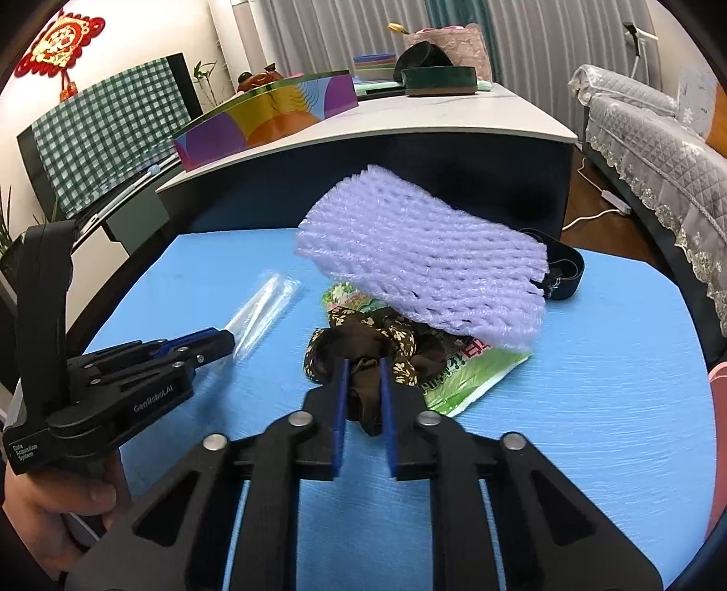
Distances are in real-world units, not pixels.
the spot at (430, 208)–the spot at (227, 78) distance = 2.17 m
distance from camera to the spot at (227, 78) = 1.35 m
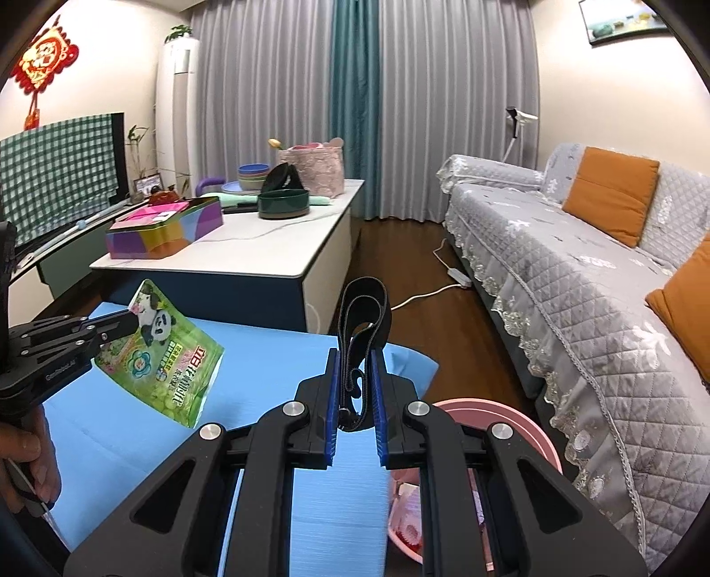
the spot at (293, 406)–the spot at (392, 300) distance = 1.04 m
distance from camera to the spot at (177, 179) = 1.63 m
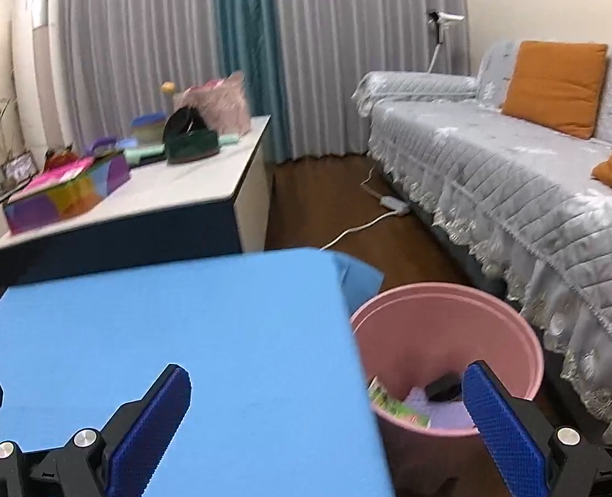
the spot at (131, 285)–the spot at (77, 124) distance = 2.28 m
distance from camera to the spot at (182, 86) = 2.00 m
